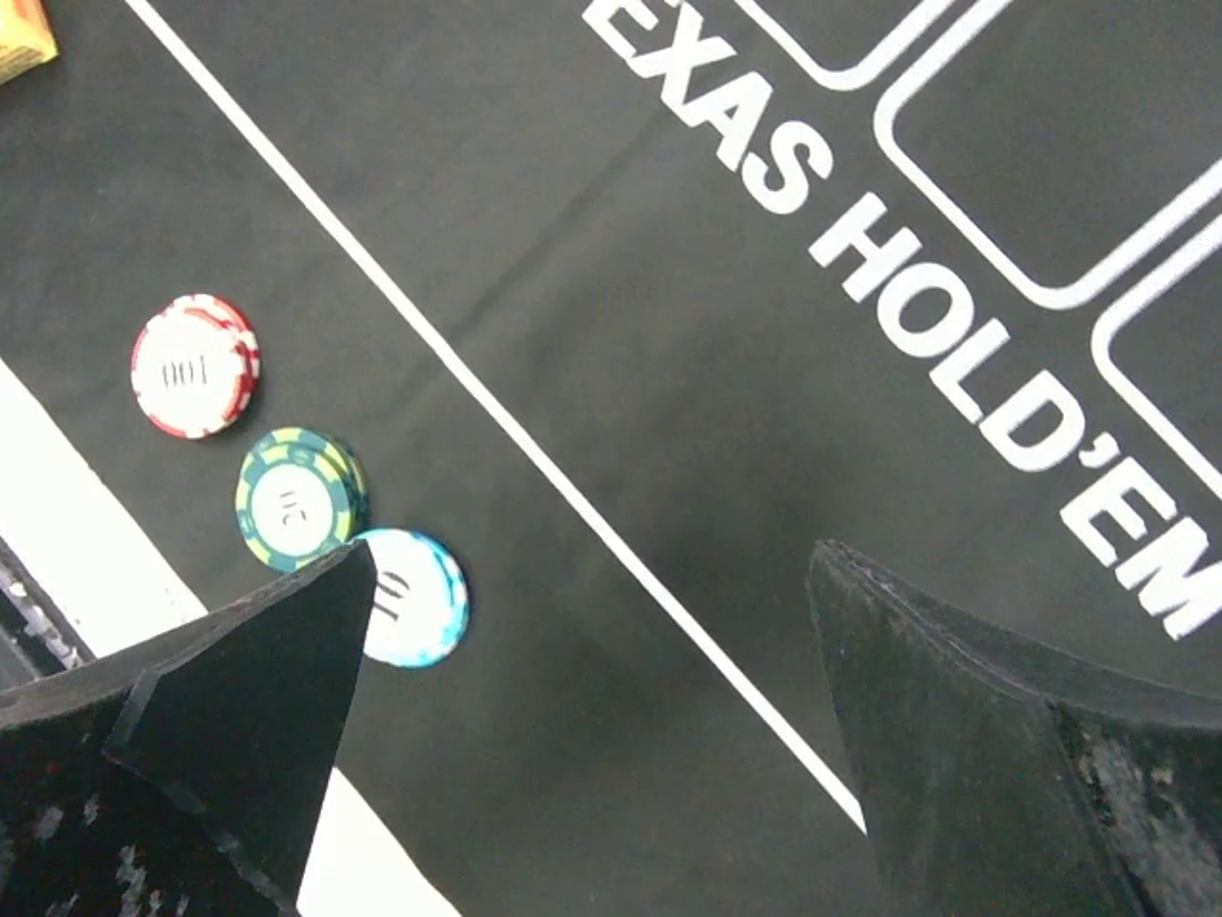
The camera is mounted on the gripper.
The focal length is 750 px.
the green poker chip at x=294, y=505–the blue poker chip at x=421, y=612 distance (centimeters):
5.1
